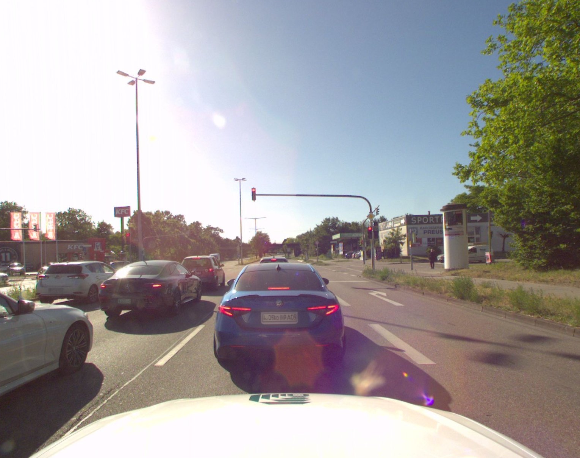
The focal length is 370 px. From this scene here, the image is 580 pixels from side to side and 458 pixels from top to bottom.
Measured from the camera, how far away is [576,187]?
514 inches

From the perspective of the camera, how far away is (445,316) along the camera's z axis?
9018 mm

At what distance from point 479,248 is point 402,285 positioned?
27571 mm

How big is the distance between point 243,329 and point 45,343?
91.2 inches

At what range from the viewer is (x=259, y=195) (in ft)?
82.0

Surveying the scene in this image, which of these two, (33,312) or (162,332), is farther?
(162,332)

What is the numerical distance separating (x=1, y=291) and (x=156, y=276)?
5.06 m

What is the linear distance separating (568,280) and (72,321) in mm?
14912

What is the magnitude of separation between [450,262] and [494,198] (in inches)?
233

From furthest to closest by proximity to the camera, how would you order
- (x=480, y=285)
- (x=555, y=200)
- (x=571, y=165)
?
(x=571, y=165)
(x=555, y=200)
(x=480, y=285)

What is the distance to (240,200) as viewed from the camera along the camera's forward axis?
61.8m

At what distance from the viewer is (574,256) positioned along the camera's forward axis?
14.6 m

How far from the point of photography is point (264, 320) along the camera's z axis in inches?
181

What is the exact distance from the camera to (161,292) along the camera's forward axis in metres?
8.69

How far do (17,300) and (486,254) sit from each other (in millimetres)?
34911

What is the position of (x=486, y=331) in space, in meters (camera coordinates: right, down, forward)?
(3.83, 1.99, 7.26)

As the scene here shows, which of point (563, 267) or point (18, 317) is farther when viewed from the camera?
point (563, 267)

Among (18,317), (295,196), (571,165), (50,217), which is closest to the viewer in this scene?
(18,317)

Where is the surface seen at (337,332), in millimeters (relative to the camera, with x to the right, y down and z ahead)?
(599, 1323, 4688)

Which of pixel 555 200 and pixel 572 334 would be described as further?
pixel 555 200

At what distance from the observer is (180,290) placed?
9.88 metres

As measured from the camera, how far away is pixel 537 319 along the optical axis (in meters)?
7.93

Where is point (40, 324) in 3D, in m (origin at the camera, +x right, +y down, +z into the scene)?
(-2.87, 1.08, 4.04)
